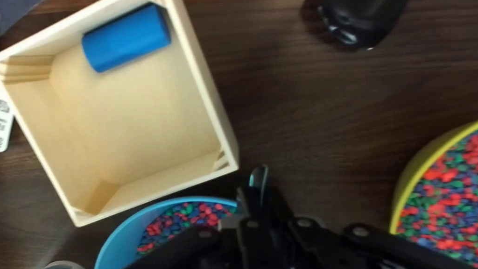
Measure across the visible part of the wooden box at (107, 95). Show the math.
Physical size ≈ 14.4 cm
Edges: (76, 12), (148, 201)
Size in the image = √((148 − 76)² + (201 − 12)²) = 202 px
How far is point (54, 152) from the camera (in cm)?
28.5
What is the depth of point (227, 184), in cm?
31.8
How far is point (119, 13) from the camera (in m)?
0.26
